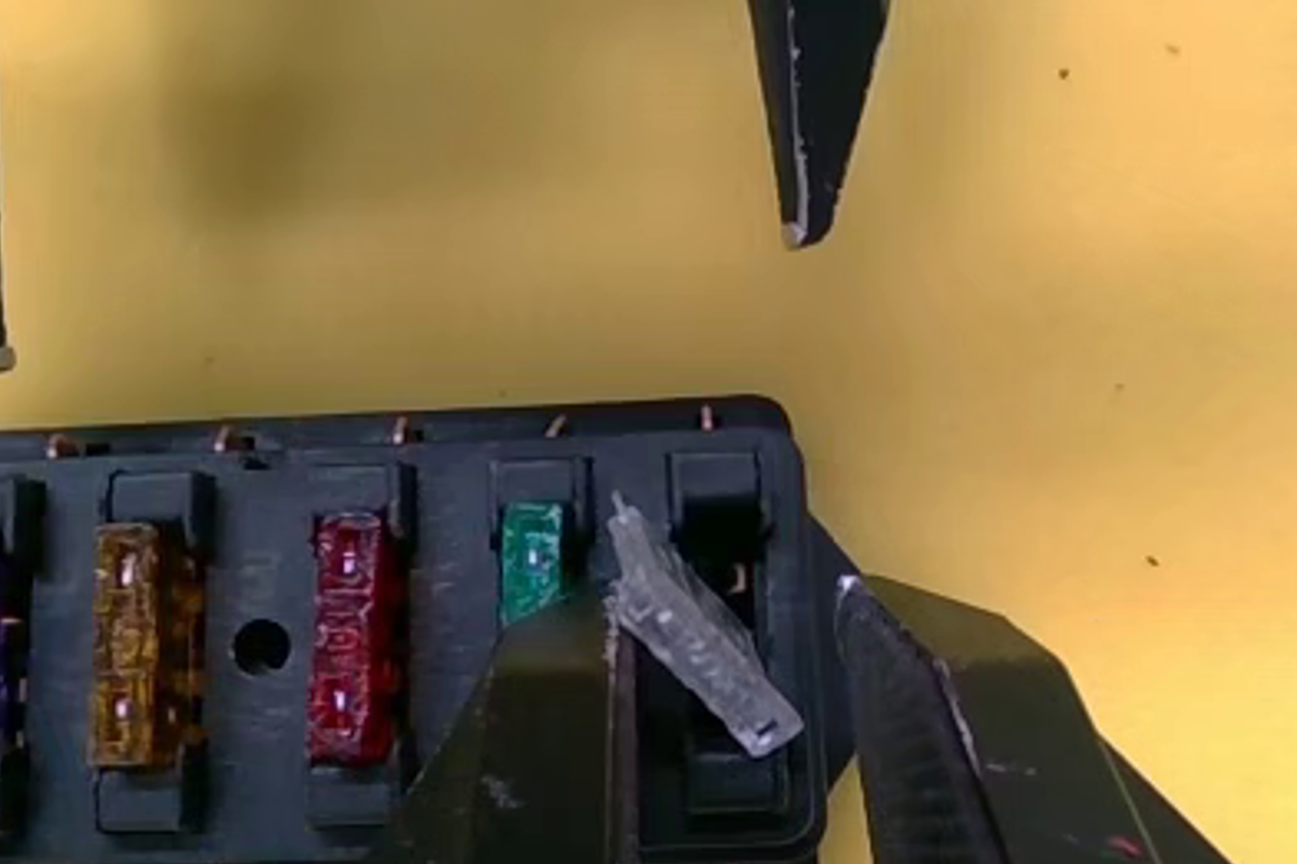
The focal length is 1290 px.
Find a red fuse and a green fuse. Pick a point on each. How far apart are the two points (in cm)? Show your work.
Red fuse: at (362, 584), depth ≈ 10.9 cm
Green fuse: at (531, 541), depth ≈ 11.0 cm
Gap across the image ≈ 1.5 cm
Depth gap = 11.0 - 10.9 = 0.1 cm
Straight-line distance = √(gap across the image² + depth gap²) = √(1.5² + 0.1²) = 1.5 cm
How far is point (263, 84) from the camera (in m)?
0.147
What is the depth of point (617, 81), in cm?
14.4
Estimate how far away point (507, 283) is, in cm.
14.1
